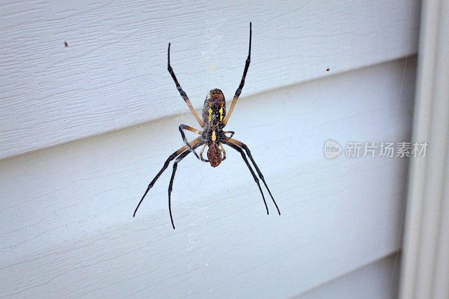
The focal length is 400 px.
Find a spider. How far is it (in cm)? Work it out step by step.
Position in the image: (210, 136)
Opposite edges: (173, 229), (249, 23)
Size in the image = √((249 - 173)² + (229 - 23)²) = 220 px
Real size ≈ 9.5 cm
Depth = focal length × real size / size in the image = 400 × 9.5 / 220 = 17.3 cm
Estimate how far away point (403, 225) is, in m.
0.24
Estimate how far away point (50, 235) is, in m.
0.15
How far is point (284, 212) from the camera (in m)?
0.20
